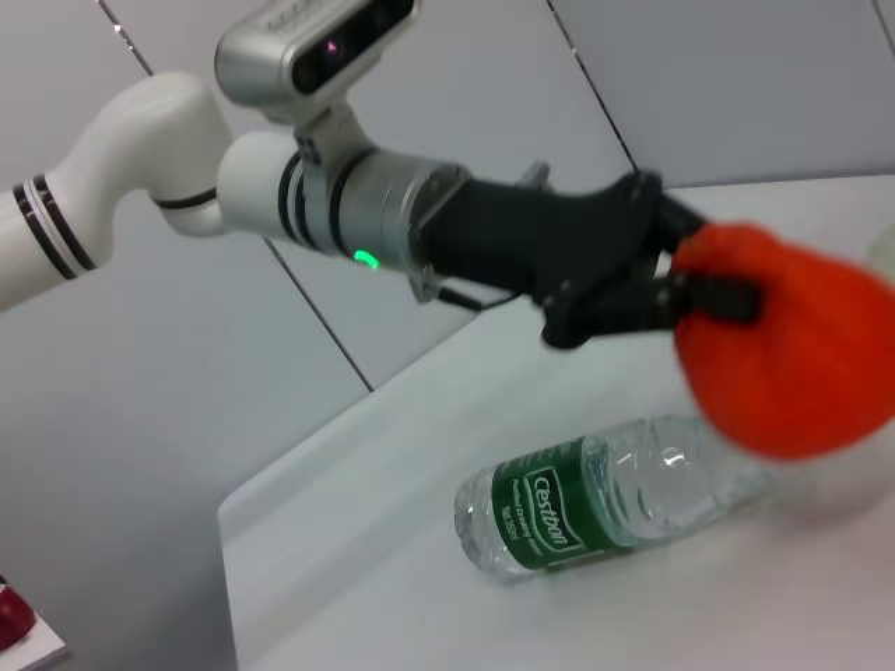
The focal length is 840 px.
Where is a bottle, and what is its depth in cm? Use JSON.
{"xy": [645, 482], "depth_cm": 40.3}
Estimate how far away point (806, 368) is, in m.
0.30
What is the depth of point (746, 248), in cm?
32.6
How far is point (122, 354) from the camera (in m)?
0.82
